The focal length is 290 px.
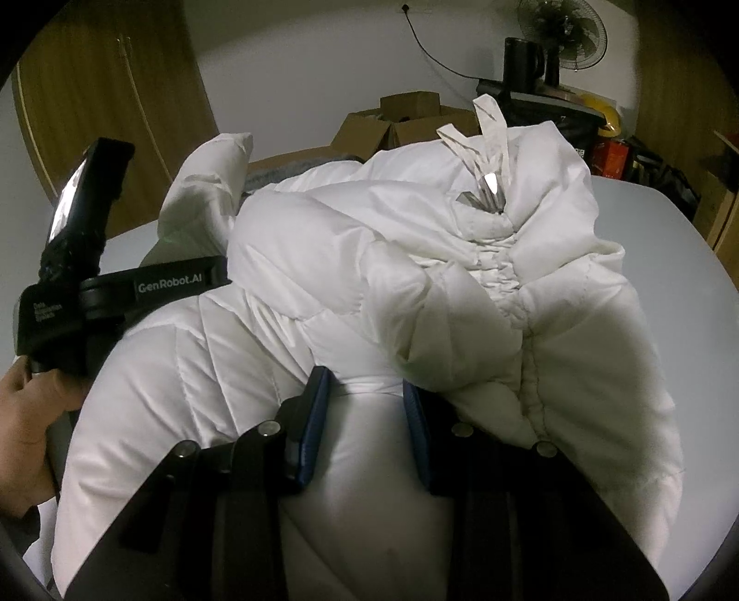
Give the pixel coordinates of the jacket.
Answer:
[370,416]

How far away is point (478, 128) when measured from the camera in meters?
0.990

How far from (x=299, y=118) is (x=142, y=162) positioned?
0.897m

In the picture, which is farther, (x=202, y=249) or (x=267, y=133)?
(x=267, y=133)

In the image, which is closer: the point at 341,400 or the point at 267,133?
the point at 341,400

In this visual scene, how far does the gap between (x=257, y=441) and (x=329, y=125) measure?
168.0 centimetres

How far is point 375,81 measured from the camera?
1158mm

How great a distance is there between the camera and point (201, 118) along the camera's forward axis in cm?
113.3

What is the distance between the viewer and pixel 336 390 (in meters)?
0.112

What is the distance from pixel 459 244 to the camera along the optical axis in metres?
0.140

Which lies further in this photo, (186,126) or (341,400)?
(186,126)

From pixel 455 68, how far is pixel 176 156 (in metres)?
1.497

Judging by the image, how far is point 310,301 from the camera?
0.398 ft

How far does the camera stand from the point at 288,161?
1.487 metres

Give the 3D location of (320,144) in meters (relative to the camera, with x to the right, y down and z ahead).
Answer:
(-0.271, -0.942, 1.449)

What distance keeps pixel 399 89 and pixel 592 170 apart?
1.086m

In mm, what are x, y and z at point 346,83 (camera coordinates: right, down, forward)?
(-113, -1186, 1171)

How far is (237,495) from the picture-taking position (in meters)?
0.050
